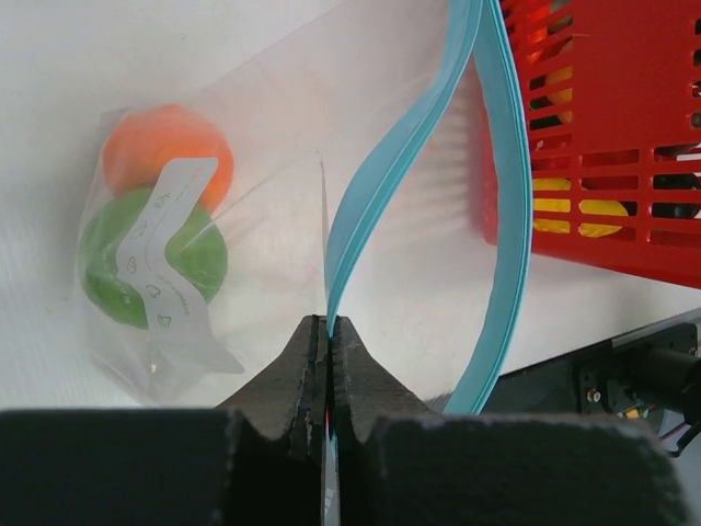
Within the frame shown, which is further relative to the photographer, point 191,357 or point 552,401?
point 552,401

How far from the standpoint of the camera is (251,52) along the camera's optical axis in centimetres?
34.4

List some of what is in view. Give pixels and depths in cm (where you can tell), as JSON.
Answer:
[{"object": "orange ball", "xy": [161, 143], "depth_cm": 27.2}, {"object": "teal zipper", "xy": [380, 197]}]

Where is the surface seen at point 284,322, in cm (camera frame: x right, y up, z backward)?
(-5.3, -4.7, -36.5)

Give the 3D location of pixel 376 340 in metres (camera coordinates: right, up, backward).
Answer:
(0.020, -0.066, -0.398)

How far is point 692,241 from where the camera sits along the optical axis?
258mm

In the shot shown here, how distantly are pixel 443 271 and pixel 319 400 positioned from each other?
0.342m

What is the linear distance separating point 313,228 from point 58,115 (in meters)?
0.188

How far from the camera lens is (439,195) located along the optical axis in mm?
417

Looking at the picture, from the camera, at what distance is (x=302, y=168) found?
1.196ft

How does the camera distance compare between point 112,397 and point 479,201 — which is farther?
point 479,201

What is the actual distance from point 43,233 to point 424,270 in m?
0.289

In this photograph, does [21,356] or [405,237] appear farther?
[405,237]

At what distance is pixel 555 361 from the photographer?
1.607 ft

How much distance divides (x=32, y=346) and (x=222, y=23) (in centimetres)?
25.5

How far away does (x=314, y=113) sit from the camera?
14.42 inches

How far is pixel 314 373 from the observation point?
97 millimetres

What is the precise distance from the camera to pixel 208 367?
337 mm
